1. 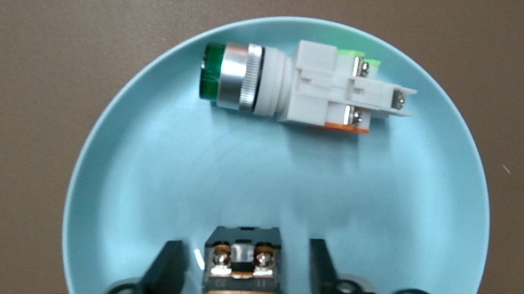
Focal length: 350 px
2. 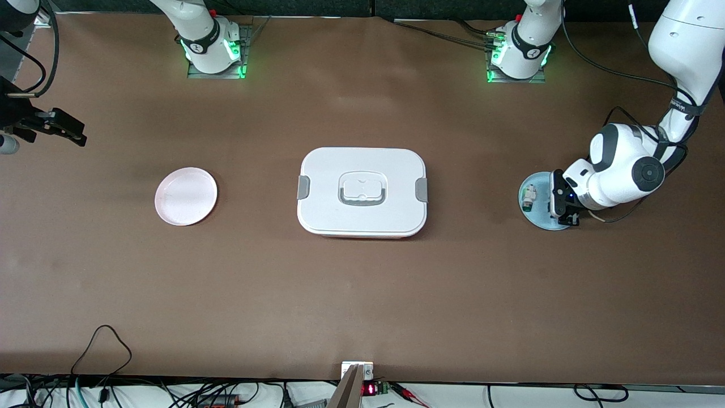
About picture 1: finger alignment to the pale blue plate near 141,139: left 4.6 cm, then up 5.7 cm
